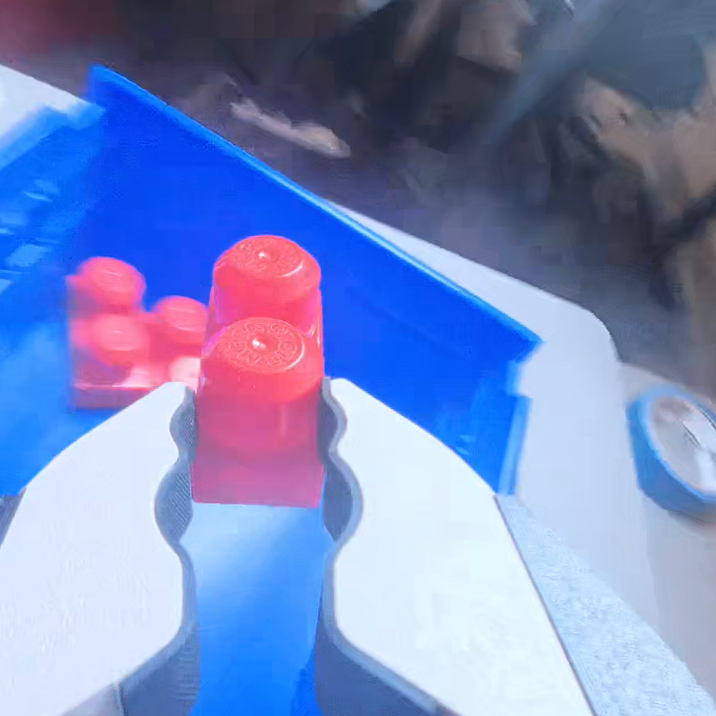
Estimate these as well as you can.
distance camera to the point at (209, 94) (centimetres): 166
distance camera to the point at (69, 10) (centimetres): 145
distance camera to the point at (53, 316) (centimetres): 28
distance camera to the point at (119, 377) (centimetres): 25
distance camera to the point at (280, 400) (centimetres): 13
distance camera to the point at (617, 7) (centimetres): 179
